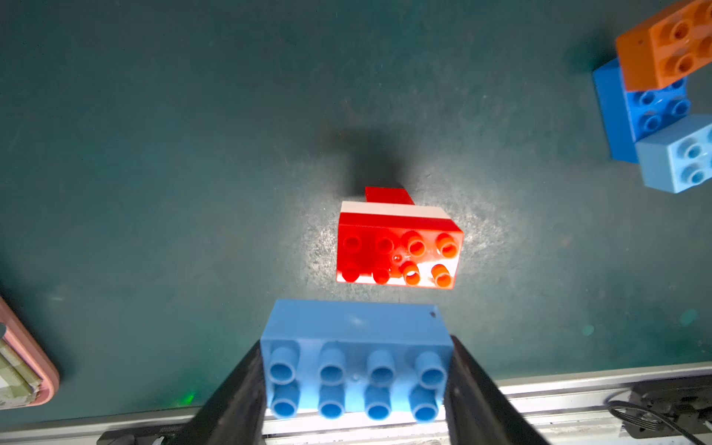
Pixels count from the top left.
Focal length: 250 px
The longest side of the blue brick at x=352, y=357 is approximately 6 centimeters.
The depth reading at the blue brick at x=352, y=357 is 8 centimeters.
